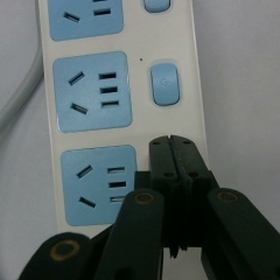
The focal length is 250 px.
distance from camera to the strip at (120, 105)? It's 11.5 cm away.
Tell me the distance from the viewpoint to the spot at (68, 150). Its depth is about 11.7 cm.
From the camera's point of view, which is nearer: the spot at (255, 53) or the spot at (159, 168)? The spot at (159, 168), I think.
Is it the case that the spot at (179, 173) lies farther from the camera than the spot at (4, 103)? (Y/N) N
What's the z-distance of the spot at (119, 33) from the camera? It's about 11.6 cm away.
